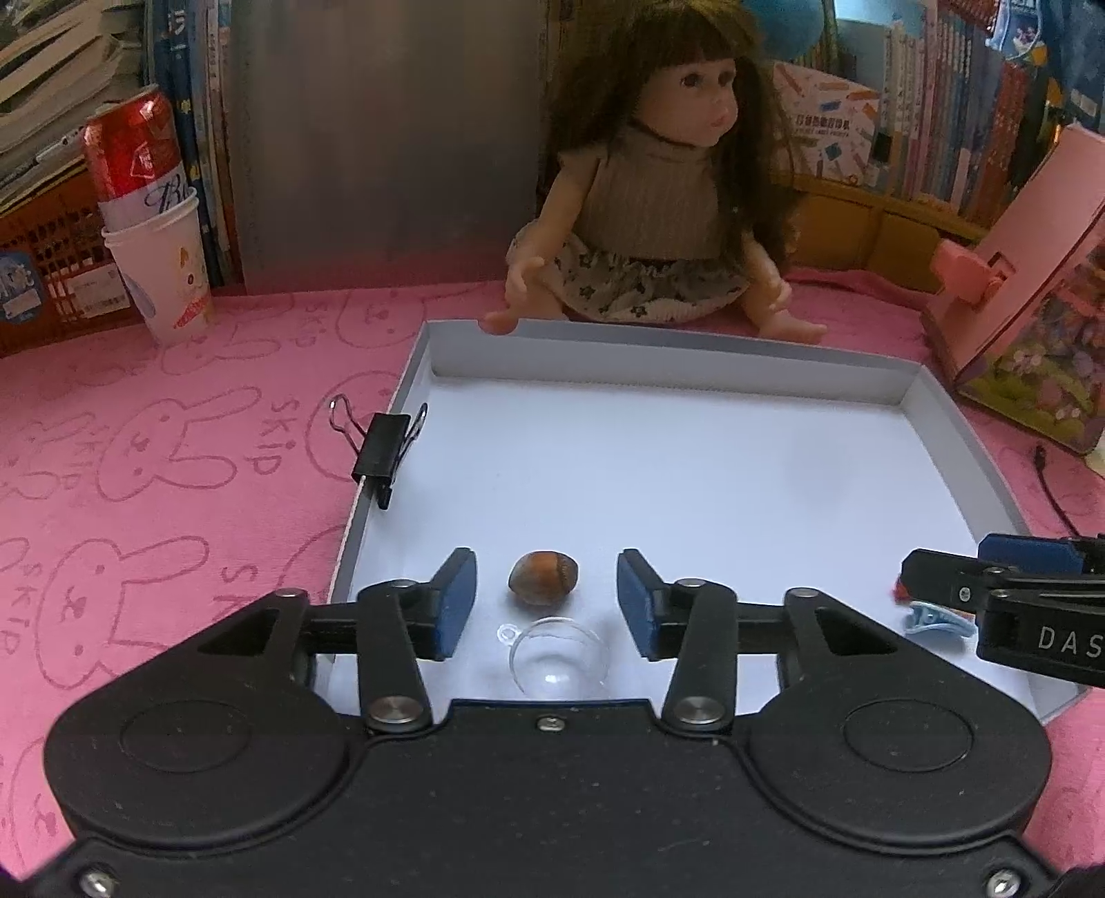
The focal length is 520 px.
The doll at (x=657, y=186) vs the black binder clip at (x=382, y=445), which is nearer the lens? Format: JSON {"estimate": "black binder clip"}
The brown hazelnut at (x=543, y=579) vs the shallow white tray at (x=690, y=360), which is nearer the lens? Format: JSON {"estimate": "brown hazelnut"}
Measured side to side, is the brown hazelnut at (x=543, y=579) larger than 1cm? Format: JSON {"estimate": true}
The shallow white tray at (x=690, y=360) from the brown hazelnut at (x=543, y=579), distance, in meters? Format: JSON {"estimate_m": 0.150}
